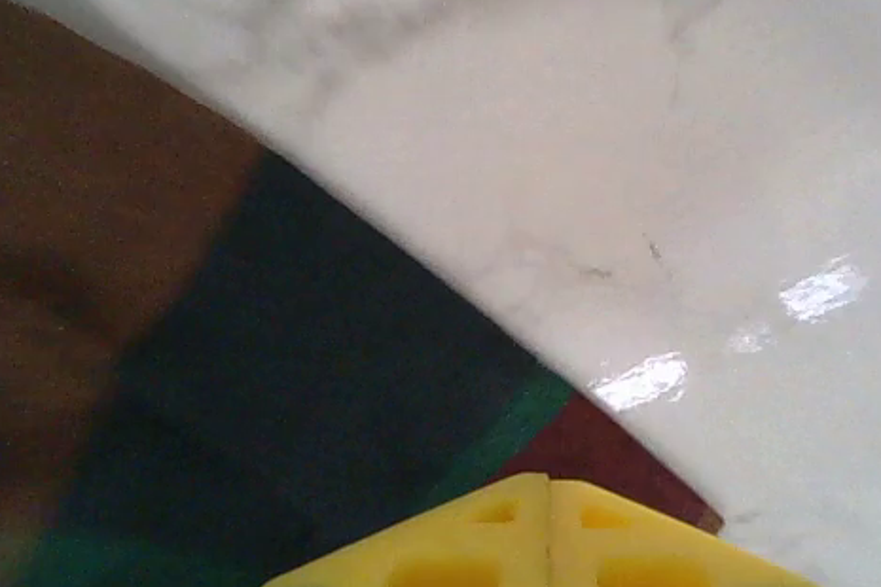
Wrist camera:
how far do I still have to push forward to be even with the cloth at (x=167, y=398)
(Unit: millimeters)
41 millimeters
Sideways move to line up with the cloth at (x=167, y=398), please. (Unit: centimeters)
left by 7.0 centimeters
